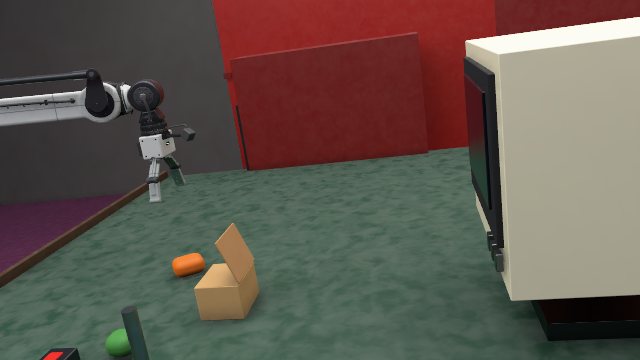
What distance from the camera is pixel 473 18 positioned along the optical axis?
245.5 cm

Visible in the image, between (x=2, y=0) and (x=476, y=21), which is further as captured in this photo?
(x=2, y=0)

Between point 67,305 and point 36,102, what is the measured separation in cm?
50.1

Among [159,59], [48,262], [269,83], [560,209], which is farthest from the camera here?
[159,59]

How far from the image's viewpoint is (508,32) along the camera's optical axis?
8.036ft

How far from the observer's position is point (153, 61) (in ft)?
16.752

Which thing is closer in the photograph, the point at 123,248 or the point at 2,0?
the point at 123,248

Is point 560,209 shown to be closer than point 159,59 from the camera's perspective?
Yes

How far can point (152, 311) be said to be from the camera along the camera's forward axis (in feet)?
4.085

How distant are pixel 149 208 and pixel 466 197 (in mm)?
1187

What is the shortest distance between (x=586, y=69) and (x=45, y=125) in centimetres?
570.7

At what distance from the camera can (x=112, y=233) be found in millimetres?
1853

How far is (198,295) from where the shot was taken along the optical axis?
1.149 meters

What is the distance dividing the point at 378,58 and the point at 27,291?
4.968 ft

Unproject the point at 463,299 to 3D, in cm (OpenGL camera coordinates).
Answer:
(29.2, -24.3, -110.1)

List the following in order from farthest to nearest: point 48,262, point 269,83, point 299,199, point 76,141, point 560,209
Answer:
point 76,141 > point 269,83 > point 299,199 > point 48,262 > point 560,209

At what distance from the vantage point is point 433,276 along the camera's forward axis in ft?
3.989

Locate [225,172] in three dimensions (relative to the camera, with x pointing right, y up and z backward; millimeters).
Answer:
(-436, 35, -2499)

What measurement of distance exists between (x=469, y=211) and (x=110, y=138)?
4.611m

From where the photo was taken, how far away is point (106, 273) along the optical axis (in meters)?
1.509

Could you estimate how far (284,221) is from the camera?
1721 millimetres

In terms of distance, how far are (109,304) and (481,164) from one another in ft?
3.081

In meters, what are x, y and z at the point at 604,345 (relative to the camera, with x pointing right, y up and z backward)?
(0.470, -0.273, -0.895)
